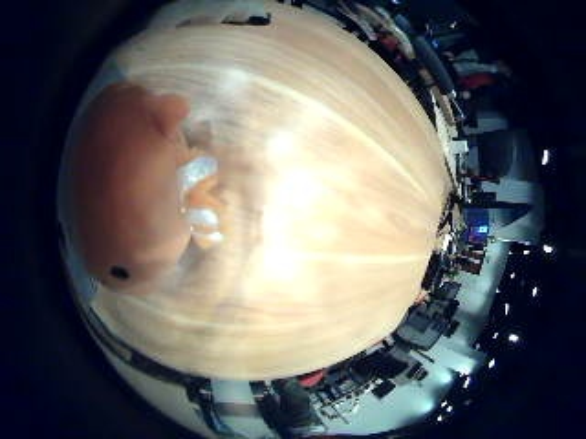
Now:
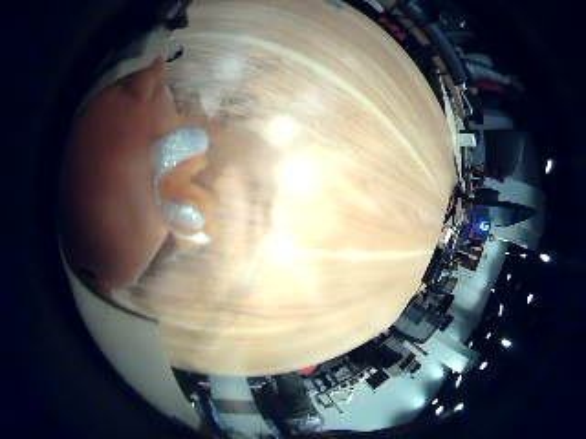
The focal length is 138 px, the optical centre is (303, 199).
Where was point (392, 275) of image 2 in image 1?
[388, 279]
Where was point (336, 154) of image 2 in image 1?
[326, 173]
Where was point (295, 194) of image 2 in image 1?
[293, 207]
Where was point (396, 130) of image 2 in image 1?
[381, 147]
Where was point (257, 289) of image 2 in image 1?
[262, 289]
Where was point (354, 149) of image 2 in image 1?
[342, 167]
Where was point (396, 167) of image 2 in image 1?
[382, 180]
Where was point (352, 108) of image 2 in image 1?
[339, 133]
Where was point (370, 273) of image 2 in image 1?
[365, 277]
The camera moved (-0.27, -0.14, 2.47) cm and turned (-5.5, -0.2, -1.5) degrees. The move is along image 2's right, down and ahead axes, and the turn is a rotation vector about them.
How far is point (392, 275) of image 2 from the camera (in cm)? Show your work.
Match in image 1: (388, 279)
Lens distortion: too large to triangulate
Depth by eye ≈ 20.0 cm
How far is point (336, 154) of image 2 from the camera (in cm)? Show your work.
Match in image 1: (326, 173)
Lens distortion: small
Without the rotation = (326, 173) rotated by (5.5, 0.2, 1.5) degrees = (328, 160)
Parallax in x = 328 − 336 = -8 px, too small to triangulate
Depth by eye ≈ 11.3 cm
